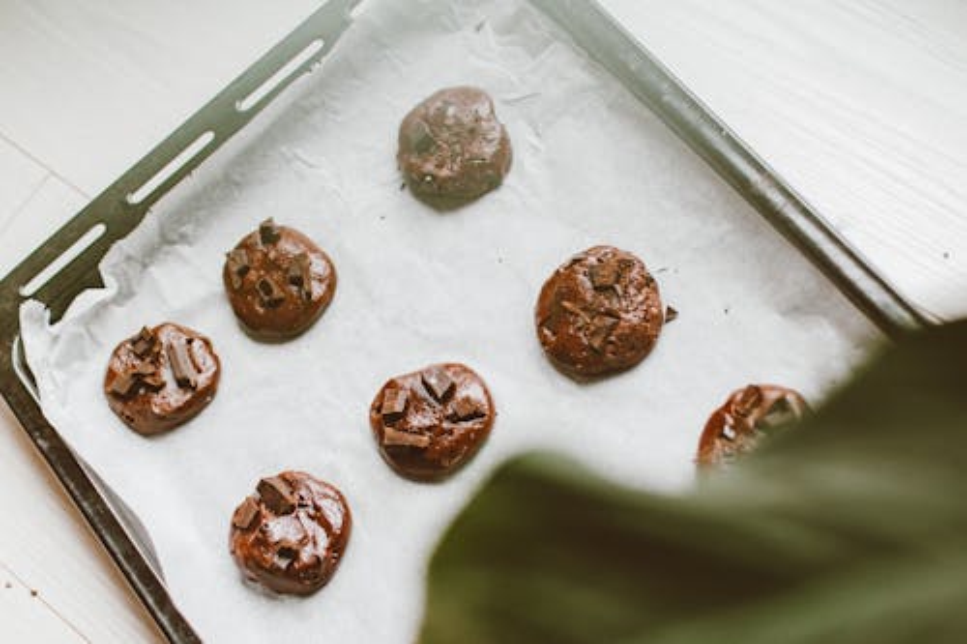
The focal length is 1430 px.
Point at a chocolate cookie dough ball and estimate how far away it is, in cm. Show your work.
Location: (598, 312)
Endpoints: (559, 368), (639, 260)
Apparent size = √((639 − 559)² + (368 − 260)²) = 134 px
Physical size ≈ 7.5 cm
Distance from the camera = focal length × physical size ÷ apparent size = 1430 × 7.5 ÷ 134 = 80.0 cm
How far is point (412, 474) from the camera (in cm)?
80.5
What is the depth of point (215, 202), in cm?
83.9
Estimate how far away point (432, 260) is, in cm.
82.9
